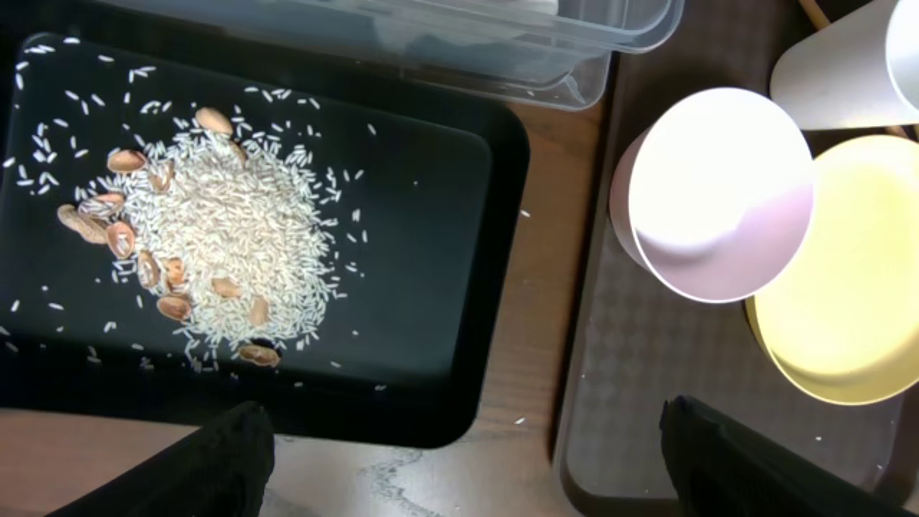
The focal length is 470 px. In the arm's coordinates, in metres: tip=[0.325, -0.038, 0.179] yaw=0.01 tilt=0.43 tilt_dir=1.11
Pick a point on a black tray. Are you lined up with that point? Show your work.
Black tray: at (448, 144)
Going straight down, the gripper lands at: (397, 292)
Gap right in the image ~ 0.030 m
Gap up in the image ~ 0.088 m
Image right, in the arm's axes = (cos(yaw), sin(yaw)) = (cos(0.01), sin(0.01)) = (1.000, 0.010)
Image up, in the arm's axes = (-sin(yaw), cos(yaw)) = (-0.010, 1.000)
Move = gap right * image right + gap up * image up = 0.030 * (1.000, 0.010) + 0.088 * (-0.010, 1.000) = (0.029, 0.088) m
New position = tip + move = (0.325, -0.038) + (0.029, 0.088) = (0.354, 0.050) m
Distance to move = sqrt(0.029**2 + 0.088**2) = 0.093 m
Lined up (within 0.02 m)? 0.093 >= 0.02, so no
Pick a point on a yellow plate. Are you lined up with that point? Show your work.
Yellow plate: at (834, 315)
Going straight down, the gripper lands at: (397, 292)
Gap right in the image ~ 0.313 m
Gap up in the image ~ -0.021 m
Image right, in the arm's axes = (cos(yaw), sin(yaw)) = (cos(0.01), sin(0.01)) = (1.000, 0.010)
Image up, in the arm's axes = (-sin(yaw), cos(yaw)) = (-0.010, 1.000)
Move = gap right * image right + gap up * image up = 0.313 * (1.000, 0.010) + (-0.021) * (-0.010, 1.000) = (0.313, -0.018) m
New position = tip + move = (0.325, -0.038) + (0.313, -0.018) = (0.638, -0.056) m
Distance to move = sqrt(0.313**2 + (-0.018)**2) = 0.314 m
Lined up (within 0.02 m)? 0.314 >= 0.02, so no
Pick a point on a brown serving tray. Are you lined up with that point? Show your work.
Brown serving tray: at (662, 346)
Going straight down, the gripper lands at: (397, 292)
Gap right in the image ~ 0.178 m
Gap up in the image ~ -0.040 m
Image right, in the arm's axes = (cos(yaw), sin(yaw)) = (cos(0.01), sin(0.01)) = (1.000, 0.010)
Image up, in the arm's axes = (-sin(yaw), cos(yaw)) = (-0.010, 1.000)
Move = gap right * image right + gap up * image up = 0.178 * (1.000, 0.010) + (-0.040) * (-0.010, 1.000) = (0.178, -0.038) m
New position = tip + move = (0.325, -0.038) + (0.178, -0.038) = (0.503, -0.076) m
Distance to move = sqrt(0.178**2 + (-0.038)**2) = 0.182 m
Lined up (within 0.02 m)? 0.182 >= 0.02, so no
